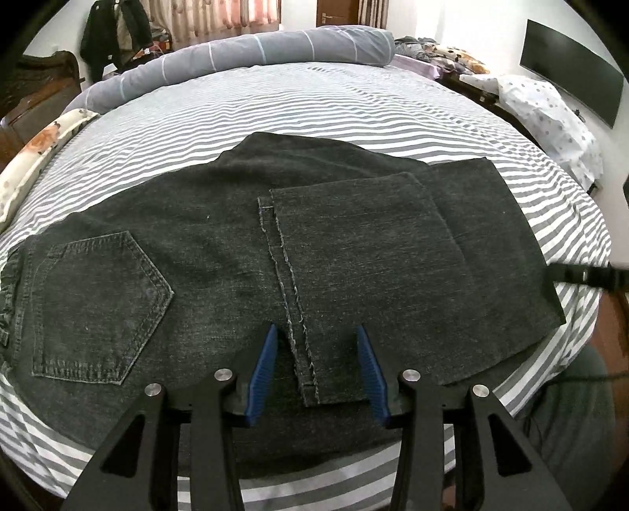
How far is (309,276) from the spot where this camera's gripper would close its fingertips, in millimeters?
29

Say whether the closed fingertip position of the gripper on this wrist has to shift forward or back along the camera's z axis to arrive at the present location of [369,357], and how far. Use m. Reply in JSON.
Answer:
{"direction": "back", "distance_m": 0.042}

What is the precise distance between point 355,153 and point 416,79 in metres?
0.879

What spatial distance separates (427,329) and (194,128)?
35.2 cm

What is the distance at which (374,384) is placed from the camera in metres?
0.078

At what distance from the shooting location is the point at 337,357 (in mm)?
109

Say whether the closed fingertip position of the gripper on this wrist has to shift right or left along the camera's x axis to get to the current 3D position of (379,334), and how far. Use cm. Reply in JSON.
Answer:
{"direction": "right", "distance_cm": 3.3}

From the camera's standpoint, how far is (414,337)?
11.7 centimetres

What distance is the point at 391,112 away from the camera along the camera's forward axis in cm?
32.1

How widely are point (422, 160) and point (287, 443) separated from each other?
0.277 m

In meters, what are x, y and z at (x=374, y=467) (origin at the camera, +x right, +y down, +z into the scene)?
(0.028, 0.096, 0.082)

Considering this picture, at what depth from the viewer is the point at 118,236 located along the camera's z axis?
135 millimetres

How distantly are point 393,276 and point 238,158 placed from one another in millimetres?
160

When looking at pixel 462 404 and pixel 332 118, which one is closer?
pixel 462 404

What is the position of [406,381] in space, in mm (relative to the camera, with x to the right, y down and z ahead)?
(30, 39, 70)

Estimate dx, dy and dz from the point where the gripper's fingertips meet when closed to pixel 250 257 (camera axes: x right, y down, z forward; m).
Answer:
(-0.038, -0.039, 0.007)

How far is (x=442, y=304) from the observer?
0.127m

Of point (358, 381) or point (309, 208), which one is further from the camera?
point (309, 208)

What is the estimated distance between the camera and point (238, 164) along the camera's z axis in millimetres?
182

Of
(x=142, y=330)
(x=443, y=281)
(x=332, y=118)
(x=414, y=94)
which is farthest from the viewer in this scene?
(x=414, y=94)

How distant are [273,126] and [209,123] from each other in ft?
0.339

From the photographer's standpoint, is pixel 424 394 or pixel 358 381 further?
pixel 358 381

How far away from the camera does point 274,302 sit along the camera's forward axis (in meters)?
0.123

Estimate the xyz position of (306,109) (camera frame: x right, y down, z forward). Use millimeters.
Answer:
(-13, -228, 302)

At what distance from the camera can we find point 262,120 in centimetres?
27.5

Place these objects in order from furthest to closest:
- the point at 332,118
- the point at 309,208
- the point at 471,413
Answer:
1. the point at 332,118
2. the point at 309,208
3. the point at 471,413

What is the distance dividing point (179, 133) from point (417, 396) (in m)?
0.371
